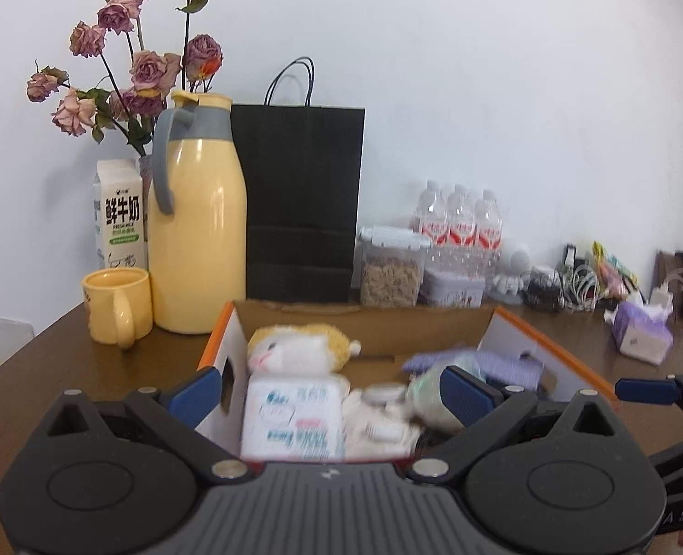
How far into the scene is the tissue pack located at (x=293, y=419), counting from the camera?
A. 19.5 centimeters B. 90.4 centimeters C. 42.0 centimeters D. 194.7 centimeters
A.
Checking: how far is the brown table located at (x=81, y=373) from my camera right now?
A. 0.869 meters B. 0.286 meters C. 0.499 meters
B.
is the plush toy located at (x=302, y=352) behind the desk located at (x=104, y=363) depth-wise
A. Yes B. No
B.
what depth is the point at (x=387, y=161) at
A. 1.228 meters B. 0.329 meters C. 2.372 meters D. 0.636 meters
D.
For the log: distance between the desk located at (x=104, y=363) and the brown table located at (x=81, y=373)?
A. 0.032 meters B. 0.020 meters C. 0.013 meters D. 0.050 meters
A.
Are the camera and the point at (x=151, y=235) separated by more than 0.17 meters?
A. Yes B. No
A.
